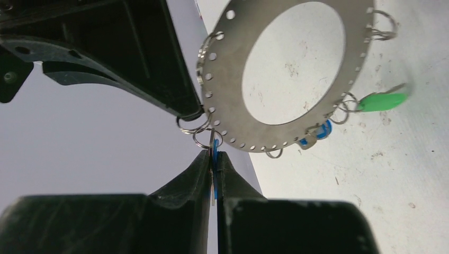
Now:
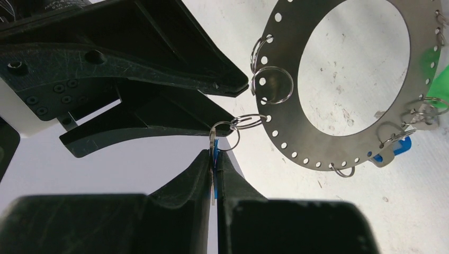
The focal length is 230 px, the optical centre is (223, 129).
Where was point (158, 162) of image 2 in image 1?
[167, 139]
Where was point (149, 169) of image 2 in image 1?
[157, 145]
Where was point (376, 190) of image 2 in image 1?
[403, 194]
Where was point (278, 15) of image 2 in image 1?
moved
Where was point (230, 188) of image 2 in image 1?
on the gripper
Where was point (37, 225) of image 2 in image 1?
on the gripper
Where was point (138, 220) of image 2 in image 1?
on the gripper
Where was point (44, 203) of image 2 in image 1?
on the gripper
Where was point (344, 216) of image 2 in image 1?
on the gripper
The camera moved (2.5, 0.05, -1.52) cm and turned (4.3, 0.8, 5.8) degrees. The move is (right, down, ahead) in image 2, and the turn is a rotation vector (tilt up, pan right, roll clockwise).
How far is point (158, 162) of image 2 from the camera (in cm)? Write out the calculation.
Same point in image 1: (167, 139)
Lens distortion: small
With the camera's turn undone = (167, 139) rotated by (-4.3, -0.8, -5.8) degrees = (165, 162)
Disparity in x = 165 - 158 = 7 px, too small to triangulate
Depth: about 70.4 cm
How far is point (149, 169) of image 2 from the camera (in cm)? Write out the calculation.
Same point in image 1: (157, 145)
Lens distortion: small
With the camera's turn undone = (157, 145) rotated by (-4.3, -0.8, -5.8) degrees = (156, 169)
Disparity in x = 156 - 149 = 7 px, too small to triangulate
Depth: about 69.0 cm
